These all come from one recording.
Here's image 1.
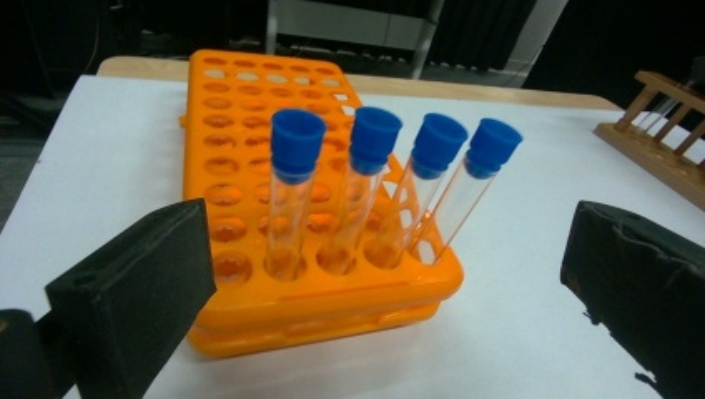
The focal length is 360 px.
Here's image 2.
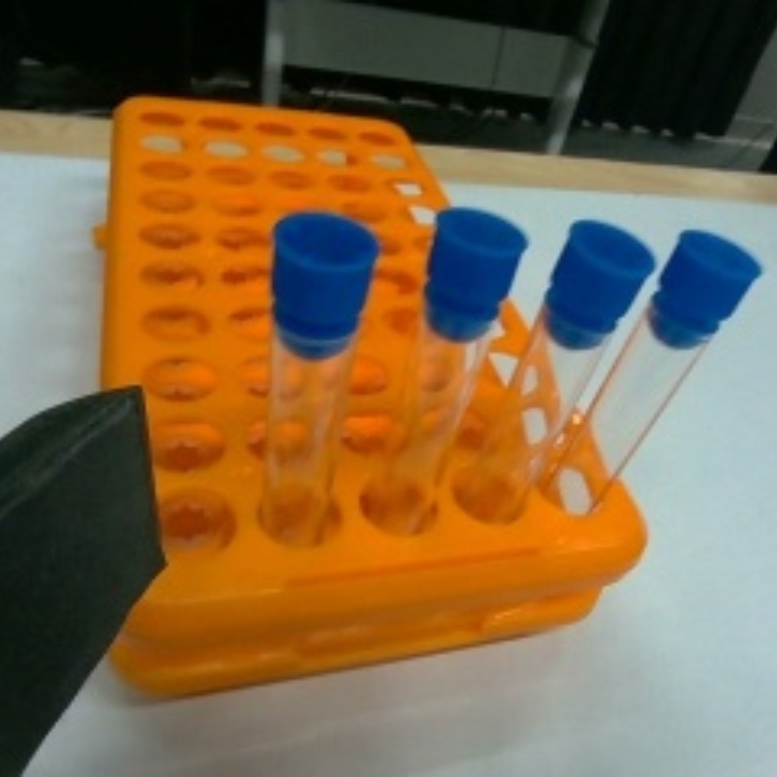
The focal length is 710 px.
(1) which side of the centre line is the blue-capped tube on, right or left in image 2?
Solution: Right
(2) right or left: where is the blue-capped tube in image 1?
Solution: Right
